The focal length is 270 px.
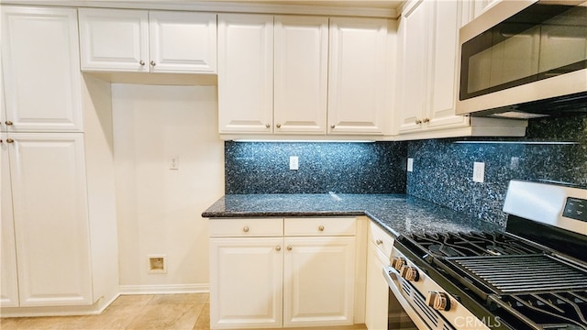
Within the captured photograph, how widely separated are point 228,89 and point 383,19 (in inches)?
46.5

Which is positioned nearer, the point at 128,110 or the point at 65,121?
the point at 65,121

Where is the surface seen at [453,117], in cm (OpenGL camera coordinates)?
(74, 22, -126)

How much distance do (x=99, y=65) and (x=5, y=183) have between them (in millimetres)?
1001

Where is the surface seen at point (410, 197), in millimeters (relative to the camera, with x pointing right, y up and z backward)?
(909, -253, -2125)

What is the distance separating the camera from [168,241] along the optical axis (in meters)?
2.29

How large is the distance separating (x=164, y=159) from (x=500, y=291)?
2.23 meters

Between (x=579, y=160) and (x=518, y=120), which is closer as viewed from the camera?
(x=579, y=160)

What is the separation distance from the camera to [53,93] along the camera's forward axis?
5.91ft

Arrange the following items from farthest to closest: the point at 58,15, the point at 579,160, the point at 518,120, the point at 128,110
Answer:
the point at 128,110
the point at 58,15
the point at 518,120
the point at 579,160

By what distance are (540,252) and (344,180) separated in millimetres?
1355

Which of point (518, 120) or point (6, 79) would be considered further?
point (6, 79)

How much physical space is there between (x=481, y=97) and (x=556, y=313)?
703mm

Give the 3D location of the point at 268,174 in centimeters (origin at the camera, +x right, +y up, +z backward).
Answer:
(-20, -8, -222)

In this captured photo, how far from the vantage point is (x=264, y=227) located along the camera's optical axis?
167cm

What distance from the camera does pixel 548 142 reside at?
1123mm

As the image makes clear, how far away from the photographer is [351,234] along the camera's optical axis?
5.59ft

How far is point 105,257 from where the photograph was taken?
2094 mm

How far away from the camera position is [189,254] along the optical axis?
2311mm

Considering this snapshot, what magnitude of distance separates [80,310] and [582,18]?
3.00 metres

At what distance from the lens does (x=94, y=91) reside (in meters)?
1.93

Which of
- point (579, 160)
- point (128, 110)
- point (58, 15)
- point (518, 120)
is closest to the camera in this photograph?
point (579, 160)

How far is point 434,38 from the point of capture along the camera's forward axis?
1428mm
